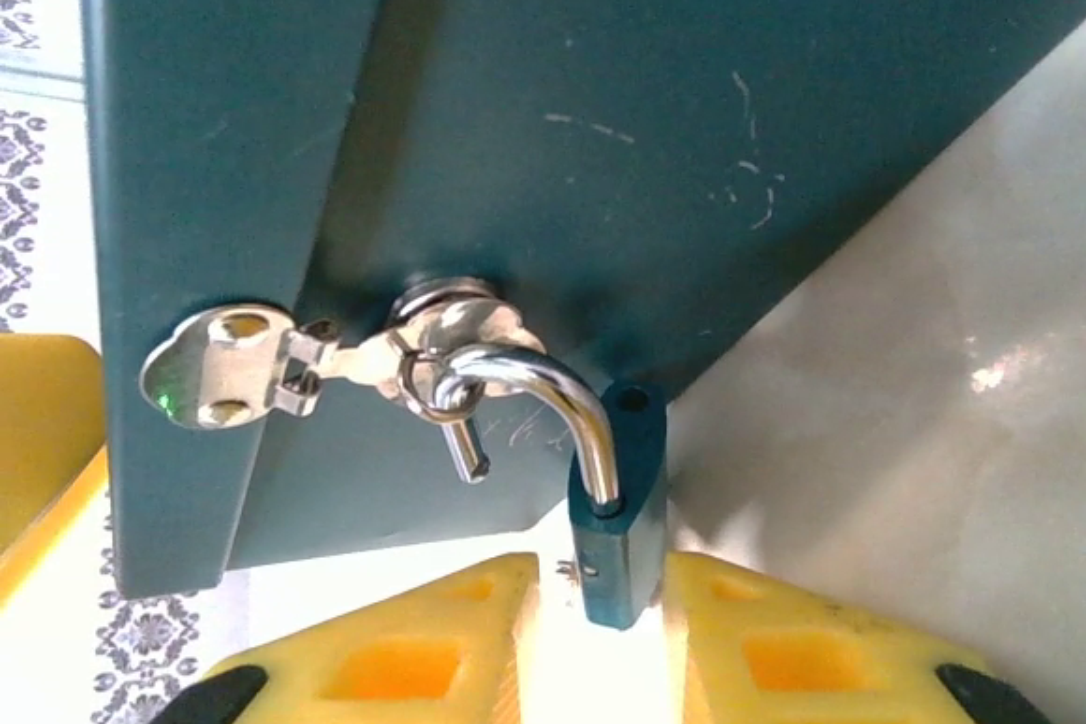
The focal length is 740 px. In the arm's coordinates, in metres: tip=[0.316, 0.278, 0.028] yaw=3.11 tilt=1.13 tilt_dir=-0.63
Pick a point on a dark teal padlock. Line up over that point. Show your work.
Dark teal padlock: at (618, 537)
Spot straight below the gripper: (604, 589)
Gap right in the image ≈ 0.009 m
Gap up in the image ≈ 0.008 m
Image right, in the arm's axes = (cos(yaw), sin(yaw)) = (cos(3.11), sin(3.11)) = (-1.000, 0.032)
Image up, in the arm's axes = (-sin(yaw), cos(yaw)) = (-0.032, -1.000)
Move = gap right · image right + gap up · image up = 0.009 · (-1.000, 0.032) + 0.008 · (-0.032, -1.000) = (-0.009, -0.008) m
New position = tip + move = (0.316, 0.278) + (-0.009, -0.008) = (0.307, 0.270) m
Length of the move = √((-0.009)² + (-0.008)²) = 0.012 m
Lined up already (within 0.02 m)? 0.012 < 0.02, so yes
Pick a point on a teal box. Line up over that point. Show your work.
Teal box: at (656, 79)
Spot straight below the gripper: (604, 589)
Gap right in the image ≈ 0.036 m
Gap up in the image ≈ 0.050 m
Image right, in the arm's axes = (cos(yaw), sin(yaw)) = (cos(3.11), sin(3.11)) = (-1.000, 0.032)
Image up, in the arm's axes = (-sin(yaw), cos(yaw)) = (-0.032, -1.000)
Move = gap right · image right + gap up · image up = 0.036 · (-1.000, 0.032) + 0.050 · (-0.032, -1.000) = (-0.038, -0.049) m
New position = tip + move = (0.316, 0.278) + (-0.038, -0.049) = (0.278, 0.229) m
Length of the move = √((-0.038)² + (-0.049)²) = 0.062 m
Lined up already (within 0.02 m)? 0.062 ≥ 0.02, so no
